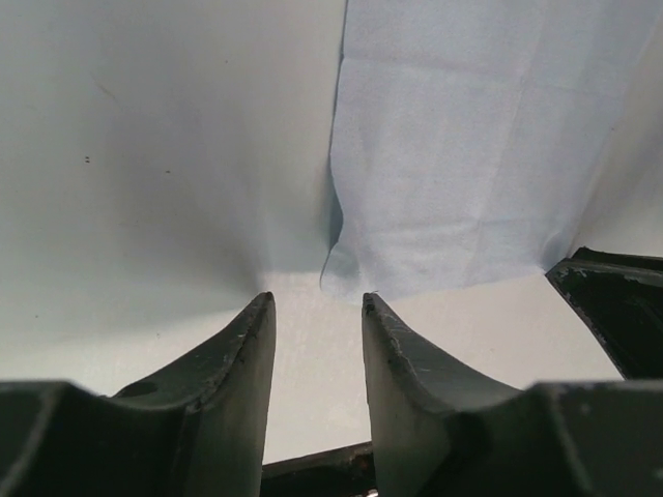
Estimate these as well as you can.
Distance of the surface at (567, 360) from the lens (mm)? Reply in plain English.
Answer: The camera is separated from the surface at (567, 360) by 276 mm.
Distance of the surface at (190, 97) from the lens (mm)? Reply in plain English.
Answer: The camera is separated from the surface at (190, 97) by 116 mm.
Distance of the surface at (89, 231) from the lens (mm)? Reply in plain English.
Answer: The camera is separated from the surface at (89, 231) by 119 mm.
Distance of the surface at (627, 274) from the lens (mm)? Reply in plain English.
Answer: The camera is separated from the surface at (627, 274) by 186 mm.
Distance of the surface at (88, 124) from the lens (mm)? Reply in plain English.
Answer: The camera is separated from the surface at (88, 124) by 108 mm.
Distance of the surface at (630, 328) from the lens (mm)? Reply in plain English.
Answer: The camera is separated from the surface at (630, 328) by 187 mm.
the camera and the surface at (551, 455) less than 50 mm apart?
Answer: yes
